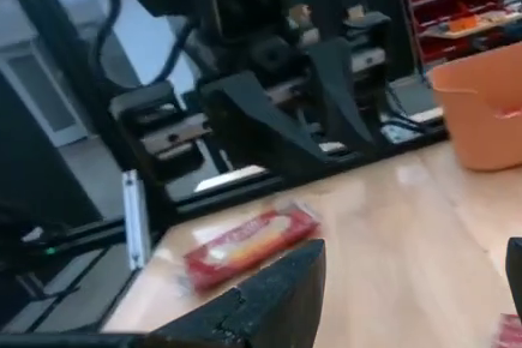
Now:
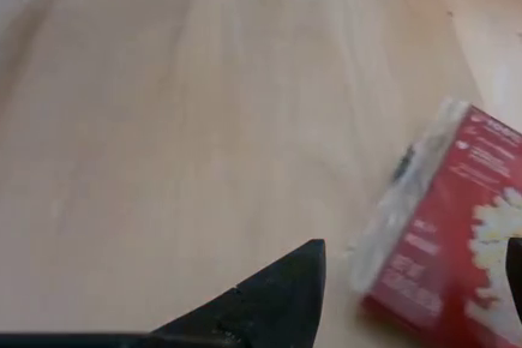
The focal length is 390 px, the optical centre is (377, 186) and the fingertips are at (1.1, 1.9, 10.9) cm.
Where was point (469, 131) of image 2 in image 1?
[507, 332]
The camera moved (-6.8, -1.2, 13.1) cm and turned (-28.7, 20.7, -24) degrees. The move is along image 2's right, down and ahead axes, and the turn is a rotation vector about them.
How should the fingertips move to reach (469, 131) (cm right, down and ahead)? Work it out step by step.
Same point in image 1: (507, 332)
Lens distortion: small
Corrected for the turn = (507, 332) rotated by (28.7, -20.7, 24) degrees = (335, 140)
Disparity in x = 335 - 469 = -134 px
Pixels from centre = 335 - 377 = -42 px
Depth = (focal length * move right - pixels from centre * move ahead) / disparity = (390 * (-6.8) - (-42) * 13.1) / (-134) = (-2652 - (-550.2)) / (-134) = -2101.8 / (-134) = 15.7 cm
Right of the camera = (x - centre x) * depth / focal length = (469 - 377) * 15.7 / 390 = 3.7 cm
Down from the camera = (y - centre y) * depth / focal length = (131 - 186) * 15.7 / 390 = -2.2 cm
Offset = (right, down, depth) - fingertips = (3.7, -2.2, 15.7) - (1.1, 1.9, 10.9) = (2.6, -4.1, 4.8) cm
Between the fingers? no
